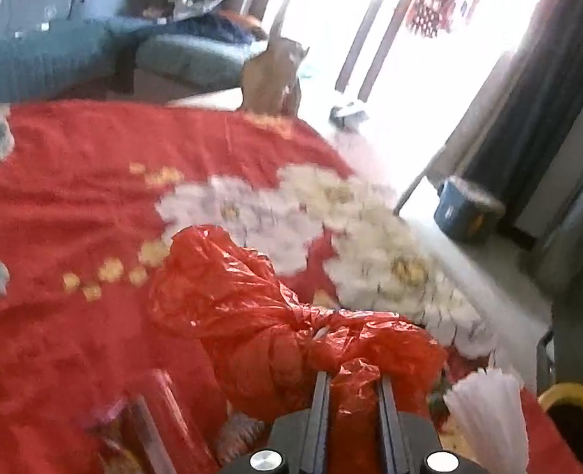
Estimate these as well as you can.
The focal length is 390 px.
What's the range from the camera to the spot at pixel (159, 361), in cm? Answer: approximately 23.4 centimetres
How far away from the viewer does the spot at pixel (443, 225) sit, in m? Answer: approximately 1.873 metres
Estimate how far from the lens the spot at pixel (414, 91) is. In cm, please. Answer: approximately 258.7 centimetres
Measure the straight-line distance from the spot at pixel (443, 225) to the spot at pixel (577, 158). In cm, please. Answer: approximately 86.3 centimetres
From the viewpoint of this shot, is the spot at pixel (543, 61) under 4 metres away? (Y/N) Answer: Y
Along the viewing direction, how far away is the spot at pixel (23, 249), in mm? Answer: approximately 271 millimetres
